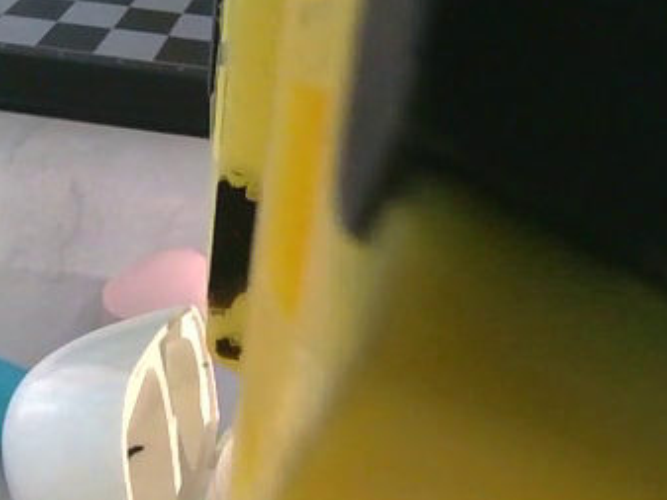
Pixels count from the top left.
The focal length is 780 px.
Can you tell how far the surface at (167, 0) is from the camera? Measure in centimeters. 59.5 centimeters from the camera.
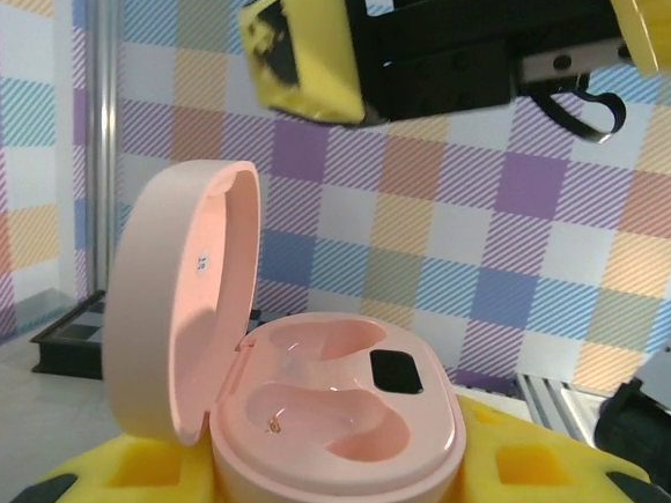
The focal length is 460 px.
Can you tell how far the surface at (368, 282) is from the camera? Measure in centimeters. 74.1 centimeters from the camera.
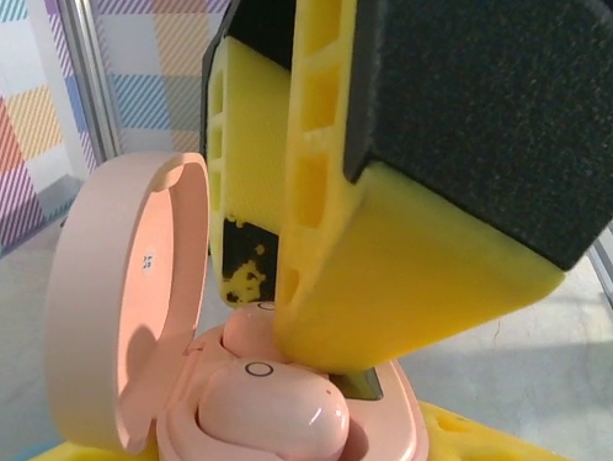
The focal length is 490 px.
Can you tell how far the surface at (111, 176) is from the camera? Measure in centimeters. 6.0 centimeters from the camera.
